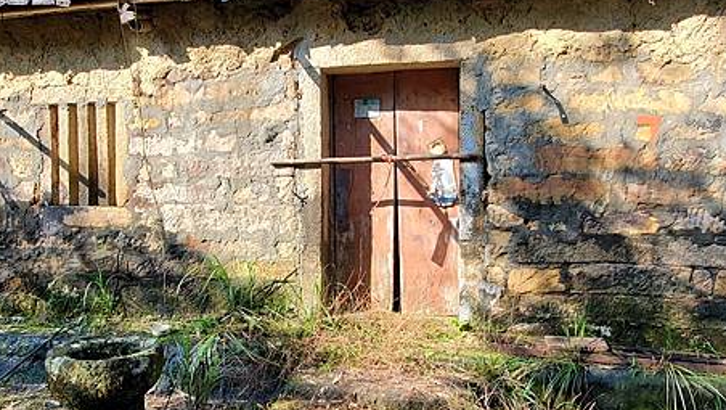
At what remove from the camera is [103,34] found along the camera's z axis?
16.0 feet

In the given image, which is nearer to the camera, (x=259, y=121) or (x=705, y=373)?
(x=705, y=373)

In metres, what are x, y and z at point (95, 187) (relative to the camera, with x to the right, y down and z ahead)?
(-2.19, -0.15, 5.04)

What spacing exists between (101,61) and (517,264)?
3532 millimetres

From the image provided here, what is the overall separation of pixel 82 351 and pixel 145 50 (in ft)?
8.55

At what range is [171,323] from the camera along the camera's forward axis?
4.57 meters

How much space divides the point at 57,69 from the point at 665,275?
475 cm

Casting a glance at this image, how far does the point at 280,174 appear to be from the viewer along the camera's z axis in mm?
4662

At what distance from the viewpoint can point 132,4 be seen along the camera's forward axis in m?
4.43

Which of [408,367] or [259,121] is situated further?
[259,121]

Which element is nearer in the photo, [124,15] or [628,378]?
[628,378]

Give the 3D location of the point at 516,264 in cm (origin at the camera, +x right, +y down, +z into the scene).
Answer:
(105, 41, 439)

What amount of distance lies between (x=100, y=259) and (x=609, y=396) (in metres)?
3.83

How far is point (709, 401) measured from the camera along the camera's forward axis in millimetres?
3588

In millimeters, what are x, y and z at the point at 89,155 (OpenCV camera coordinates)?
(-2237, -407, 5021)

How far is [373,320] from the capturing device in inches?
174

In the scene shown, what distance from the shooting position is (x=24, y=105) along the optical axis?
501 centimetres

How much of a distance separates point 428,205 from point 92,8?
286 centimetres

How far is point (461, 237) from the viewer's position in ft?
14.7

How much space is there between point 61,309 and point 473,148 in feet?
11.5

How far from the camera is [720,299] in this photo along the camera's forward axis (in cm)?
417
